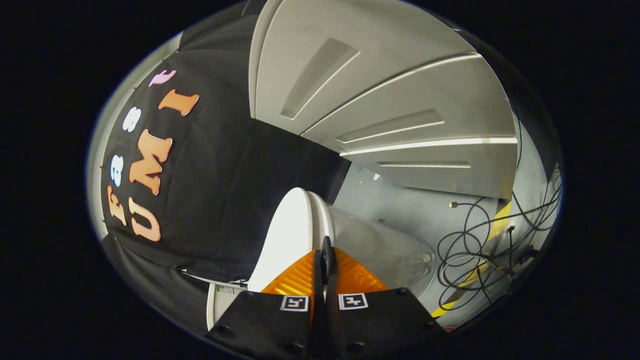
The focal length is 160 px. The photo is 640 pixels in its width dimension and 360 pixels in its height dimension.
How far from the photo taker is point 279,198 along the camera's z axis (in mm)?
1035

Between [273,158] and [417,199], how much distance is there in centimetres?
80.7

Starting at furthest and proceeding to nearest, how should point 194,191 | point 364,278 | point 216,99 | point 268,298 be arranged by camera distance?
point 194,191 > point 216,99 > point 364,278 > point 268,298

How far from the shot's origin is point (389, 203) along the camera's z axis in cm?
45.6

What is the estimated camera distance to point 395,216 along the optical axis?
419 millimetres

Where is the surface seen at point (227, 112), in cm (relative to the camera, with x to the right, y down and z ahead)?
(-53.4, -47.2, 70.2)

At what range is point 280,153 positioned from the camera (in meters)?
0.935

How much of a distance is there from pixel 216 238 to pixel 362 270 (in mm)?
1175

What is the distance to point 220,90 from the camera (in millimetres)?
625

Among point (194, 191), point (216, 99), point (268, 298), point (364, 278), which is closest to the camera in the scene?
point (268, 298)

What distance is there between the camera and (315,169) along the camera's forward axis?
3.560 feet

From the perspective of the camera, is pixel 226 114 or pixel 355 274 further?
pixel 226 114

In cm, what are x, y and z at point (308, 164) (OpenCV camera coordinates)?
(-10.4, -16.7, 104.6)

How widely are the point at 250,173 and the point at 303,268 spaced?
904 mm

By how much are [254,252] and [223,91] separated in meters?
1.300

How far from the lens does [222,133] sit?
732 millimetres

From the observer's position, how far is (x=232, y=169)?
830 mm

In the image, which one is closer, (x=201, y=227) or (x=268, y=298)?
(x=268, y=298)

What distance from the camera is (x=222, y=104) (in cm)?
66.7

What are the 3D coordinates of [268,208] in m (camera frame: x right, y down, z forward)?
(-0.367, 0.161, 1.022)

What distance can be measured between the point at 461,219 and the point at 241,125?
1028mm

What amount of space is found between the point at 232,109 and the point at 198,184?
1.728 feet

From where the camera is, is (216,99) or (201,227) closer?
(216,99)
